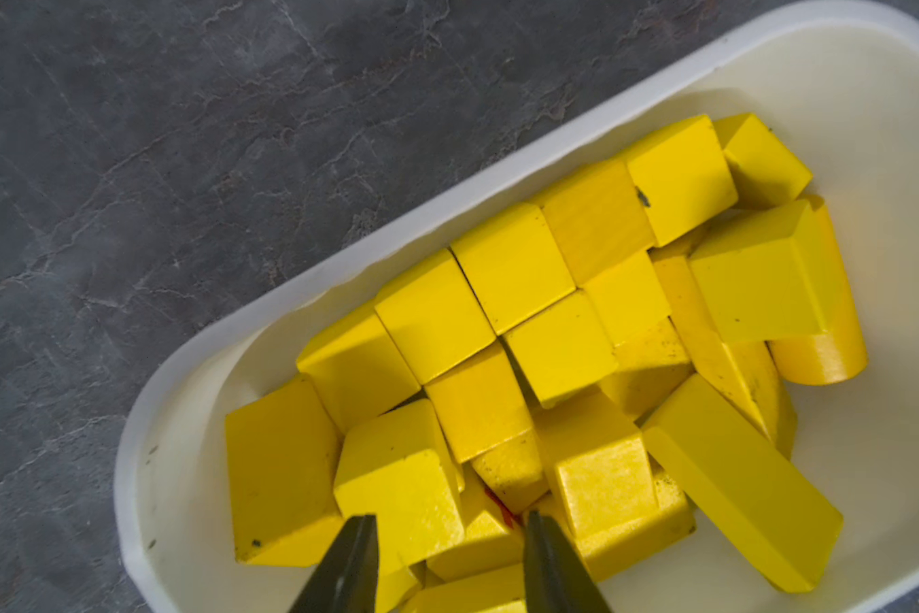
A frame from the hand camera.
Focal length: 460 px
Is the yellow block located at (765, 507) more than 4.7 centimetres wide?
nope
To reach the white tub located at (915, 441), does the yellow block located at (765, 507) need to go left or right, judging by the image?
right
